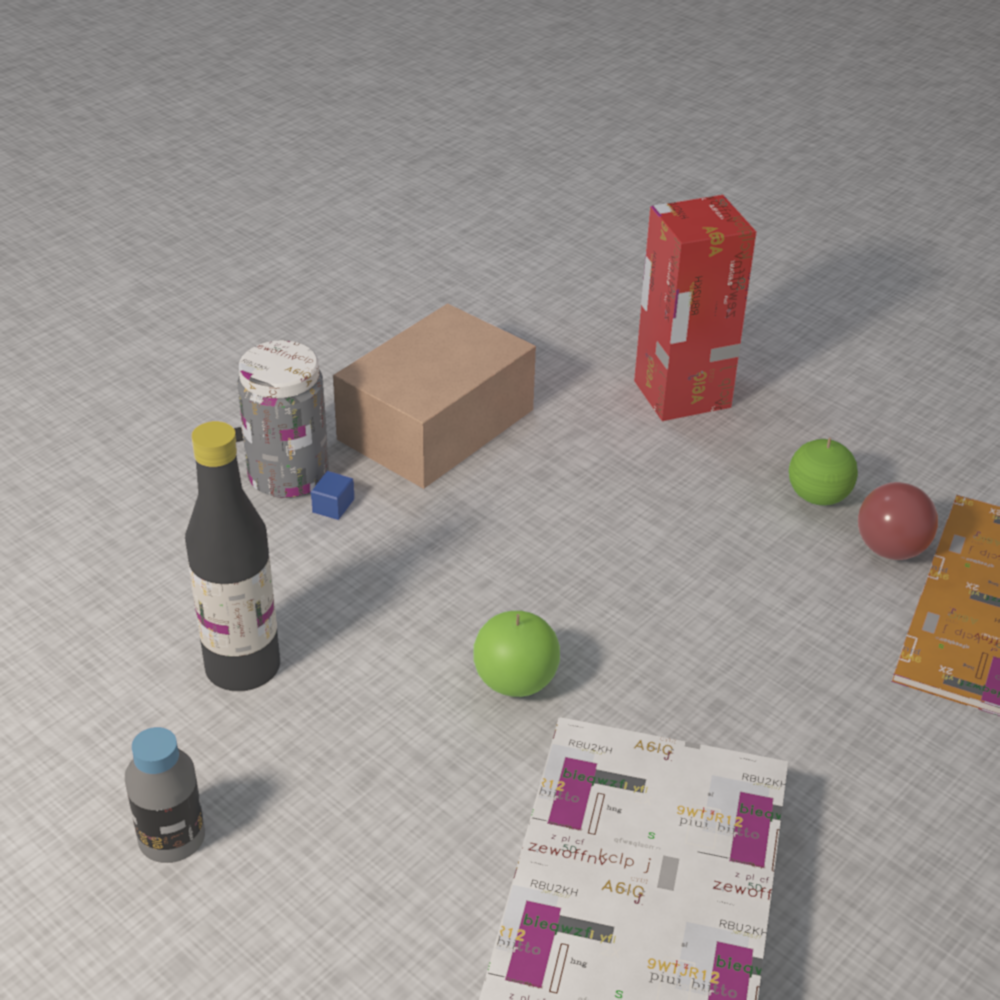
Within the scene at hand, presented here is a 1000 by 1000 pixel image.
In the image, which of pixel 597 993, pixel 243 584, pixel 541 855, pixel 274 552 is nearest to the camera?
pixel 597 993

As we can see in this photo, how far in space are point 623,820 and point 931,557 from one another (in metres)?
0.43

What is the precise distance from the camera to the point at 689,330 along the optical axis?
141.9cm

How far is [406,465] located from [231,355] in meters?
0.27

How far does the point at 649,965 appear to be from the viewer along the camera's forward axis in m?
0.99

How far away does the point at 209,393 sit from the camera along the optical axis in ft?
4.92

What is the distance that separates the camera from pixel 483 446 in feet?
4.74

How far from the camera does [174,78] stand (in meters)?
2.02

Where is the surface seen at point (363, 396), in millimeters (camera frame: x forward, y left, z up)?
(1385, 122, 93)

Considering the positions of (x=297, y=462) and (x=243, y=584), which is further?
(x=297, y=462)

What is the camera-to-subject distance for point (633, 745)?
1.13 m

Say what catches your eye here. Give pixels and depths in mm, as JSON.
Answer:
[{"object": "bottle", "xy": [164, 797], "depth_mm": 1038}, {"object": "box", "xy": [693, 305], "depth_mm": 1401}]

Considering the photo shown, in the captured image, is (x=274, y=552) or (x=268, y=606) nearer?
(x=268, y=606)

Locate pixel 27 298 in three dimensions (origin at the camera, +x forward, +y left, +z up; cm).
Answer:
(162.2, 49.6, 21.1)

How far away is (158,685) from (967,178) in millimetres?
1181

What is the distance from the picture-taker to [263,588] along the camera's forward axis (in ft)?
3.79

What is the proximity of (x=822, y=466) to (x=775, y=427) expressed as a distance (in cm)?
13.1

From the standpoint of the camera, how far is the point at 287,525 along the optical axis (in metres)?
1.36
